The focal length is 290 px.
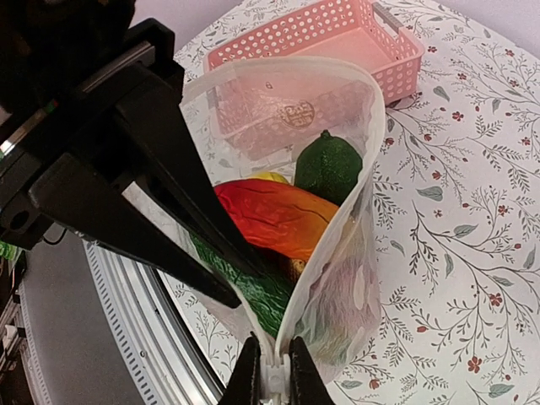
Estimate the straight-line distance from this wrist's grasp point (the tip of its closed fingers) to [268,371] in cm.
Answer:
1.7

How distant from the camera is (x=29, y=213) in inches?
2.77

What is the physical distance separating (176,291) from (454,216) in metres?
0.385

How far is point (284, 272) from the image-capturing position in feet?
0.595

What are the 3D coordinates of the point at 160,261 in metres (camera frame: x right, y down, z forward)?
(-0.035, 0.019, 0.085)

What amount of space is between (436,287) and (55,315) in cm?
72.4

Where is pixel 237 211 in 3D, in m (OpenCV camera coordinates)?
(-0.022, 0.007, 0.184)

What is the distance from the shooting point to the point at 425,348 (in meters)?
0.254

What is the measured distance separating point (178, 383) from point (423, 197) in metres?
0.411

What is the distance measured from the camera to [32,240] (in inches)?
3.46

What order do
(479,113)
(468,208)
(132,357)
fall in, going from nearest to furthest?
(468,208) → (479,113) → (132,357)

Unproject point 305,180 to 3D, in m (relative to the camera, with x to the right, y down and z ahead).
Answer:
(0.025, -0.015, 0.212)

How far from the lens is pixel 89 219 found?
7.2cm

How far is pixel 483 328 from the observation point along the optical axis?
235mm

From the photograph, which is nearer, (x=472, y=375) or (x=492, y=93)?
(x=472, y=375)

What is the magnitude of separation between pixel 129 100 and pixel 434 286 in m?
0.324

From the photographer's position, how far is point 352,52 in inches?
16.99

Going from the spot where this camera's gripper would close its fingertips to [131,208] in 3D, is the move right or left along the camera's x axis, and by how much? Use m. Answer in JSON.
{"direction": "left", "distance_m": 0.043}

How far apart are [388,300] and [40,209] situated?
318 millimetres

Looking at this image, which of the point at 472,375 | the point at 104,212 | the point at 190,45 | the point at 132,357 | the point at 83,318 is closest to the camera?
the point at 104,212

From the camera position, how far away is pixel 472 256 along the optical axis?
26.8 centimetres

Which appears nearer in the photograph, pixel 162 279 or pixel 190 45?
pixel 162 279

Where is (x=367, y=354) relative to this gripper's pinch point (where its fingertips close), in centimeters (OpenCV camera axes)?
(10.5, 11.8, 18.2)

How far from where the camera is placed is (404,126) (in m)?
0.354

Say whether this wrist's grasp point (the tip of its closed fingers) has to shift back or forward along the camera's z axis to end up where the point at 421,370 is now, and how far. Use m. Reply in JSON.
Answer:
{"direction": "forward", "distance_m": 0.153}

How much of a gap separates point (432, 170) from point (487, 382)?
10.44 inches

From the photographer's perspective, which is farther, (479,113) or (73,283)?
(73,283)
